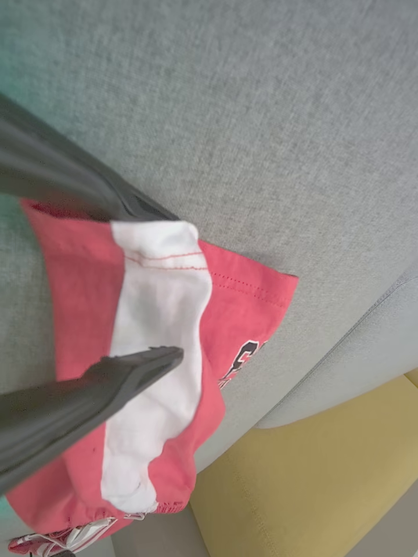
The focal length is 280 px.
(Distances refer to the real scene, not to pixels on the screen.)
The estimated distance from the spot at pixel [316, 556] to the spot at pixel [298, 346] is 672 mm.
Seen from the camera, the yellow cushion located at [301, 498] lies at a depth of 679 mm.
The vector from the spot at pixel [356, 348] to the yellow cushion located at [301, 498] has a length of 442 mm.
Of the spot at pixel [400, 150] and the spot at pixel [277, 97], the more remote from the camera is the spot at pixel [400, 150].
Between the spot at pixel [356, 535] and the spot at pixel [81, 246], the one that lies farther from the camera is the spot at pixel [356, 535].
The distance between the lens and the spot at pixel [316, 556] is 596 mm.
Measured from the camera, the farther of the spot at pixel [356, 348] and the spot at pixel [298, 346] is the spot at pixel [356, 348].
